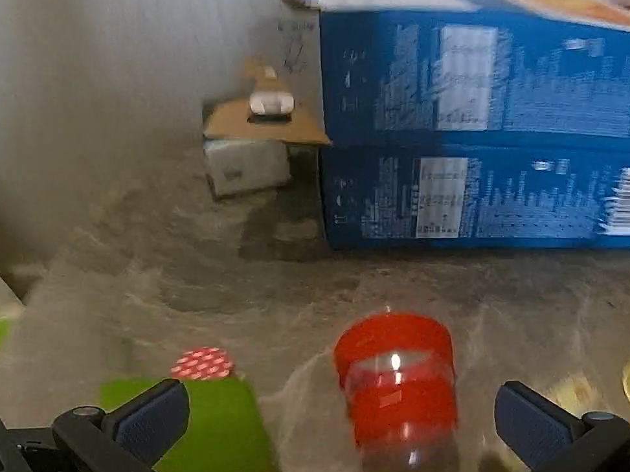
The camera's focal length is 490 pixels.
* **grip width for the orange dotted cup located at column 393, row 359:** 6 cm.
